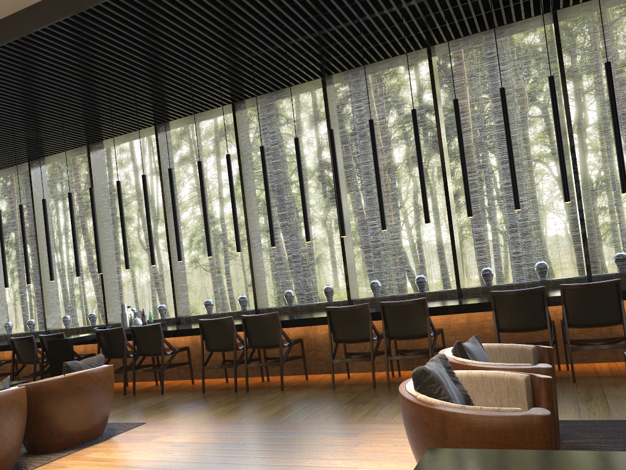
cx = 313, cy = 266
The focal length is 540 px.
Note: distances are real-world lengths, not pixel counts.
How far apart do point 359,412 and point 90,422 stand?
217 centimetres

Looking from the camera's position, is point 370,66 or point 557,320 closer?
point 557,320

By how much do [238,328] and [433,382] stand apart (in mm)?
4537

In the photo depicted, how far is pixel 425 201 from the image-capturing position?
588 cm

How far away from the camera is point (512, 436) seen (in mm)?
1845

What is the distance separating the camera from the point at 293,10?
5.66 metres

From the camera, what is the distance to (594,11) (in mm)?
6275

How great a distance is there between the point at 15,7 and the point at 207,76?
238 cm

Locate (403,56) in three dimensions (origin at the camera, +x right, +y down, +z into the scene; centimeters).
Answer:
(121, -279, 719)

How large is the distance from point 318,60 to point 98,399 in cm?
491

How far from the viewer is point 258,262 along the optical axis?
322 inches

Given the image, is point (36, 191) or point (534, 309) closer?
point (534, 309)

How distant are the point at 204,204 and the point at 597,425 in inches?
205

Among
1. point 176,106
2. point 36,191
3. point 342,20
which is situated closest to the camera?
point 342,20

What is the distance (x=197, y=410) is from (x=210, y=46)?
406 centimetres

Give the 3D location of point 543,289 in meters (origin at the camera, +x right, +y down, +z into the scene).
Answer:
(1.99, 0.19, 4.67)

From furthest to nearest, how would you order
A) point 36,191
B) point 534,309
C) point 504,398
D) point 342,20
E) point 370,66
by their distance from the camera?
point 36,191 → point 370,66 → point 342,20 → point 534,309 → point 504,398

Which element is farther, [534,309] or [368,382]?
[368,382]

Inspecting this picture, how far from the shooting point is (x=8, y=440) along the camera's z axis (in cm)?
369

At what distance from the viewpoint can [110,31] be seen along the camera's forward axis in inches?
222

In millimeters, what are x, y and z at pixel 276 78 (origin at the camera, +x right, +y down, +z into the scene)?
(-509, -2600, 7449)

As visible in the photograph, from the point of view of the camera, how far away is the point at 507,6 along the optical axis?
246 inches

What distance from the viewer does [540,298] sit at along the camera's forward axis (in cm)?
471
